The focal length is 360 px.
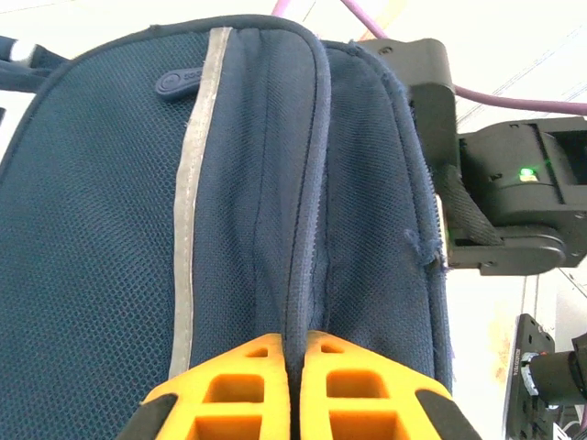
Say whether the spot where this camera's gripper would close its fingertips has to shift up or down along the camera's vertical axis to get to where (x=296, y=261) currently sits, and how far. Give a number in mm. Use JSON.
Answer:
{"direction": "up", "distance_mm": 24}

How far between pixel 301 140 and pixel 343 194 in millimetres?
25

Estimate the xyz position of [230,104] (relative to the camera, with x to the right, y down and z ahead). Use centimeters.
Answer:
(-2.1, -4.1, 12.9)

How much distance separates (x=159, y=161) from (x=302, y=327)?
88mm

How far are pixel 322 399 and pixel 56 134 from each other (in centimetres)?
15.5

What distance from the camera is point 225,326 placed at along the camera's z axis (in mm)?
113

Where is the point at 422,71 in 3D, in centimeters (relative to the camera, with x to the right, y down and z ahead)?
(5.6, -6.2, 15.1)

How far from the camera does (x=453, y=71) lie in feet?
1.994

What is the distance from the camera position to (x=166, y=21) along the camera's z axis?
45.2 centimetres

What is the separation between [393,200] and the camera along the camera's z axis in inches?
3.98

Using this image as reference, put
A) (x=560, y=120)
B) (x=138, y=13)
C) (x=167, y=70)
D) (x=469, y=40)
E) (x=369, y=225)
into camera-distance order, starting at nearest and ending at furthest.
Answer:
1. (x=369, y=225)
2. (x=167, y=70)
3. (x=560, y=120)
4. (x=138, y=13)
5. (x=469, y=40)

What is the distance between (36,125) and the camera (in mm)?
156

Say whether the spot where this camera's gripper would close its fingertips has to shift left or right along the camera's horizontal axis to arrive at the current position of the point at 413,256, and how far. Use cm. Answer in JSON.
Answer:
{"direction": "right", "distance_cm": 3.2}

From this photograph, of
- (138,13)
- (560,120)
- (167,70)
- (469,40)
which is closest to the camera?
(167,70)

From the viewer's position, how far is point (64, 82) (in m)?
0.158

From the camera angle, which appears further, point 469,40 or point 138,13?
point 469,40

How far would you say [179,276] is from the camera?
0.119 metres

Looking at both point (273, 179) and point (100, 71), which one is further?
point (100, 71)

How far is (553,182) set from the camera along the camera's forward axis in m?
0.179

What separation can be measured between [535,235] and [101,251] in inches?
7.83

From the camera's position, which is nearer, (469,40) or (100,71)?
(100,71)

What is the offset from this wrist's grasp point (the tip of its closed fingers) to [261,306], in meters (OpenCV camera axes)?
(-0.009, -0.007, 0.017)

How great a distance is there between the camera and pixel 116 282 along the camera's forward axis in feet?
0.415

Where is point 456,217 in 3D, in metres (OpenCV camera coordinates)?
(0.085, 0.000, 0.181)

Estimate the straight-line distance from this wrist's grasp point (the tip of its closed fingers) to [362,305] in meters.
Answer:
0.022

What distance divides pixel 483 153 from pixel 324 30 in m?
0.575
